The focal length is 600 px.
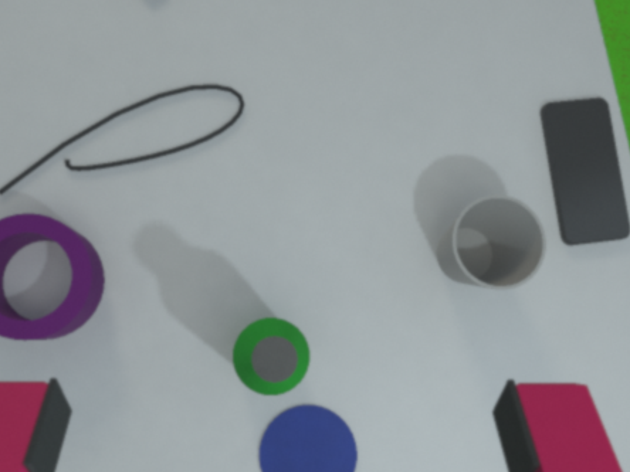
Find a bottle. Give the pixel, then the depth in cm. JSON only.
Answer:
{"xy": [271, 356], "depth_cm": 38.4}

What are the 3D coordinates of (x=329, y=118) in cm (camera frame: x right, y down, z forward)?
(1.4, -11.6, 60.3)

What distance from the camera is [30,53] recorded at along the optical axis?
580 millimetres

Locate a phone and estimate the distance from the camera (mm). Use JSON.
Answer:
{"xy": [585, 172], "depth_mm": 615}

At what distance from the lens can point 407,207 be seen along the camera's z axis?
597 mm

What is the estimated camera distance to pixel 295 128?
23.53 inches

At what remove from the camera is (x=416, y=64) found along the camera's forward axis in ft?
2.044

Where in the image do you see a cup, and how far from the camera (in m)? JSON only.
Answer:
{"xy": [493, 244], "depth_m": 0.591}

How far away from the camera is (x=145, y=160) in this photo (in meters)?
0.575

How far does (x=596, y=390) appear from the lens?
0.588 m

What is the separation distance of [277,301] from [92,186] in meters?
0.207

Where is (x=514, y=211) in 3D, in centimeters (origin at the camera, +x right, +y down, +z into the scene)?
(17.5, -2.1, 53.8)

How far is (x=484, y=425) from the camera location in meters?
0.570

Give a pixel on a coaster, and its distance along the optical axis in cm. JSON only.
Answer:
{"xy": [308, 455], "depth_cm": 54.3}

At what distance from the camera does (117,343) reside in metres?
0.544
